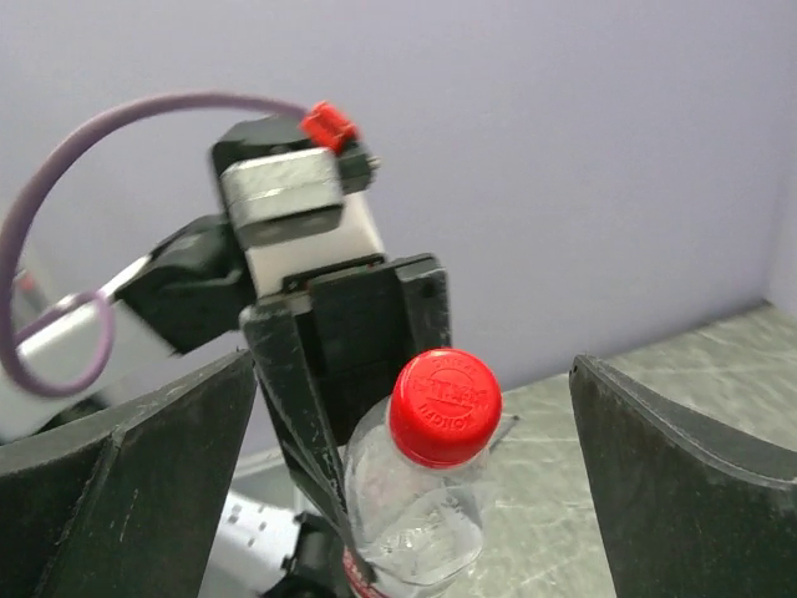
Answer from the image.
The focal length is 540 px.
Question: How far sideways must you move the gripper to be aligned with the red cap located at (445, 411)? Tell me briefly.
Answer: Something like 10 mm to the right.

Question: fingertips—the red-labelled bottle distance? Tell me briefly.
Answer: Close to 32 mm.

